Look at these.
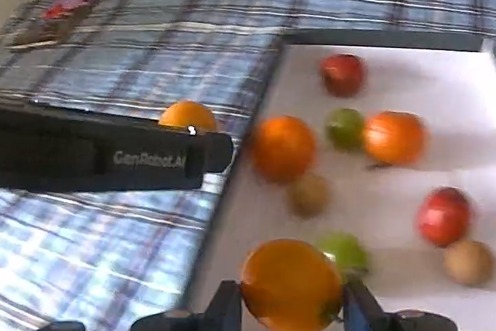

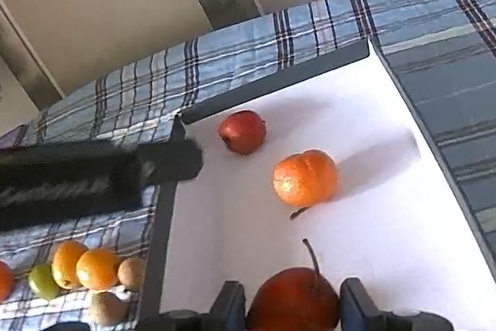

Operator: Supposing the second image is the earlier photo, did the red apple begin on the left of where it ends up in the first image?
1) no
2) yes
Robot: 2
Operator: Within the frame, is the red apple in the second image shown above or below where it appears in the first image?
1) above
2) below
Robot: 1
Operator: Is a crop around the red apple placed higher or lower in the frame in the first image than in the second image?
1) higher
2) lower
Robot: 2
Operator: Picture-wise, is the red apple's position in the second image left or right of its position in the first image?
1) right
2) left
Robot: 2
